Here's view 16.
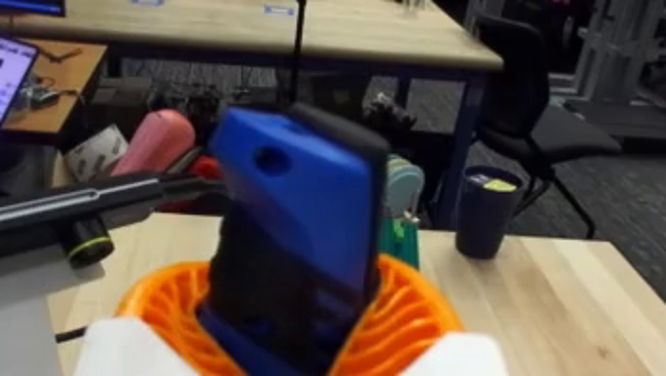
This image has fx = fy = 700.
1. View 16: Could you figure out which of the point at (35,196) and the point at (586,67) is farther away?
The point at (586,67)
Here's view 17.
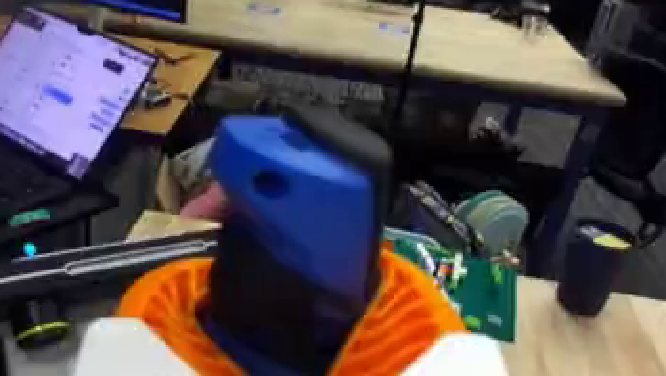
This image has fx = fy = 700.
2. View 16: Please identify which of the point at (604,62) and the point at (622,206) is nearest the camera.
The point at (622,206)
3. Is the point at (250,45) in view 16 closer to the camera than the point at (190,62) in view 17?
No
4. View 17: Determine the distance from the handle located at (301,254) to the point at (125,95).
Approx. 0.92 m
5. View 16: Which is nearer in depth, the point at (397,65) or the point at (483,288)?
The point at (483,288)
